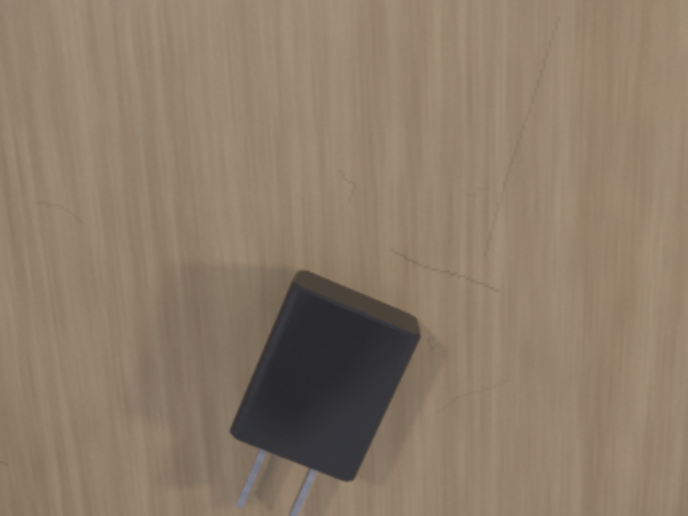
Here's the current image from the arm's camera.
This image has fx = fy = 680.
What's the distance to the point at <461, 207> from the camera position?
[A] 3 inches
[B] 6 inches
B
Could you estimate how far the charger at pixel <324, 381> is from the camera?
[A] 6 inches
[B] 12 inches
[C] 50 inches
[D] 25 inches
A
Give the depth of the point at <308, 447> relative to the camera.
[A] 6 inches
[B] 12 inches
A
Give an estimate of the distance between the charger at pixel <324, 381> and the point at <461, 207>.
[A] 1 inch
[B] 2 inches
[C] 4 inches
B
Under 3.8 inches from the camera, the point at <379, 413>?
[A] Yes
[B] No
B
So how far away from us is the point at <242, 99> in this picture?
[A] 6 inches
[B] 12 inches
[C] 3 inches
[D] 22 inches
A
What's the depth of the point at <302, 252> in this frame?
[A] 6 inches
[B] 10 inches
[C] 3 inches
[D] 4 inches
A
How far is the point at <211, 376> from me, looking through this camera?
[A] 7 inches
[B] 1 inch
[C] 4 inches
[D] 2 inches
A
